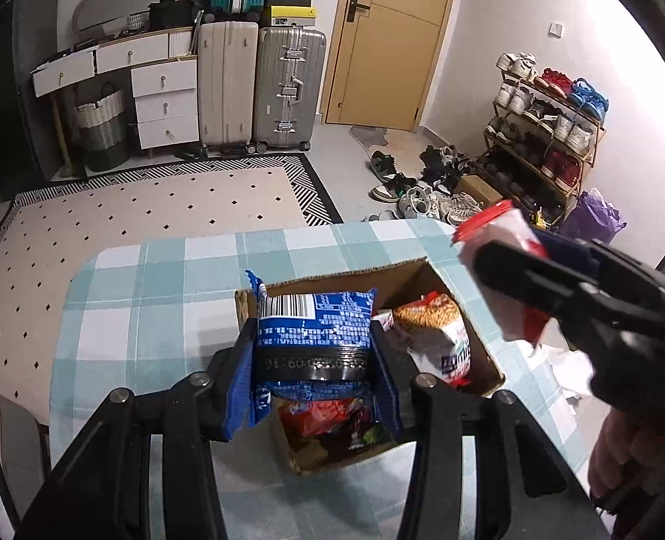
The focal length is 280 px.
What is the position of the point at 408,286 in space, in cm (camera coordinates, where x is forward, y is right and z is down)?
(31.7, 8.8, 1.9)

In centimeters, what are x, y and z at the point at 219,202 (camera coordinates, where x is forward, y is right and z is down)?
(113.5, -49.7, -29.6)

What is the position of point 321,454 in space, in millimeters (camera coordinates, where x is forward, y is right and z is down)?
(234, -8, 183)

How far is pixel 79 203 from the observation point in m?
0.956

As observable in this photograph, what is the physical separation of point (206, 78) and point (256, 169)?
56.4 cm

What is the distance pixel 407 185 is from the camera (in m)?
1.320

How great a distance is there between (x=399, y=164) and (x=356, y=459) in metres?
1.797

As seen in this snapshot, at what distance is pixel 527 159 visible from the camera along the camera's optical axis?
1.203 meters

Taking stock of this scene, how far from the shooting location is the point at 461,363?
0.225 m

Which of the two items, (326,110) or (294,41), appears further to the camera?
(326,110)

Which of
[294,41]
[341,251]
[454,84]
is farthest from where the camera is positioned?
[454,84]

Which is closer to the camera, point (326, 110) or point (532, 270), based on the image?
point (532, 270)

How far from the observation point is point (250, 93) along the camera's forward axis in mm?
1195

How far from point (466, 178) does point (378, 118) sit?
1.069 meters

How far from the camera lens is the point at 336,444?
0.797ft

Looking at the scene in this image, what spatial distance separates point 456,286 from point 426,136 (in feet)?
7.456

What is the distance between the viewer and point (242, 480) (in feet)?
0.657

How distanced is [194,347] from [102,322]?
0.445 ft

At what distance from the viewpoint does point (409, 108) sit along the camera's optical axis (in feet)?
6.893

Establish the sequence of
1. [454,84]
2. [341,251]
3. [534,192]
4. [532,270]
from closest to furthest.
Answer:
[532,270] < [341,251] < [534,192] < [454,84]

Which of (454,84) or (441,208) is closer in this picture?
(441,208)

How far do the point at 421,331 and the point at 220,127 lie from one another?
1.495m

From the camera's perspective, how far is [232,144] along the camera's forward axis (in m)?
1.386
